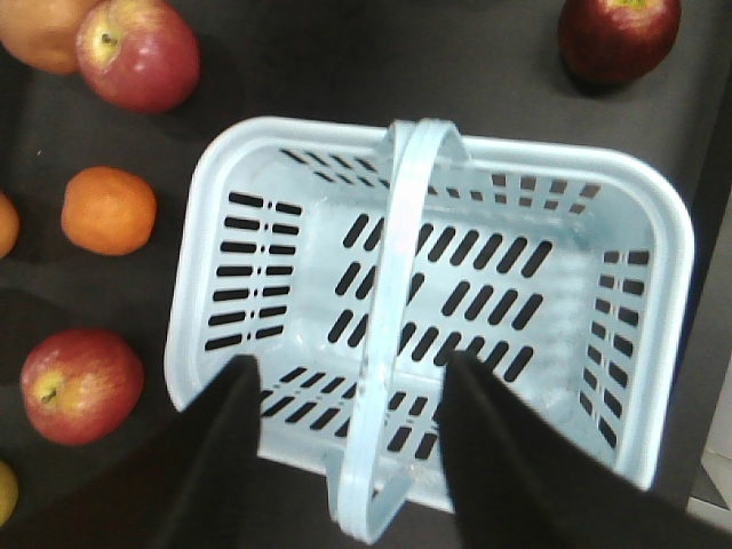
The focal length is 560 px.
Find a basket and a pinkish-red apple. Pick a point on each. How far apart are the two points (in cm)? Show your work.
Basket: at (351, 254), depth ≈ 46.1 cm
Pinkish-red apple: at (82, 376), depth ≈ 44.6 cm
Offset in the image plane ≈ 23.1 cm
Depth offset = 46.1 − 44.6 = 1.5 cm
Distance = √(offset in the image plane² + depth offset²) = √(23.1² + 1.5²) = 23.1 cm
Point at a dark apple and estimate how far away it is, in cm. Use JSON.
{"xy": [613, 40], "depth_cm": 35.2}
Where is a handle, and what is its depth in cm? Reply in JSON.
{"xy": [364, 514], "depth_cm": 21.1}
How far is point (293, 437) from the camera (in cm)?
32.4
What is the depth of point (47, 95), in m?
0.553
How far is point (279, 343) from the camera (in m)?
0.449
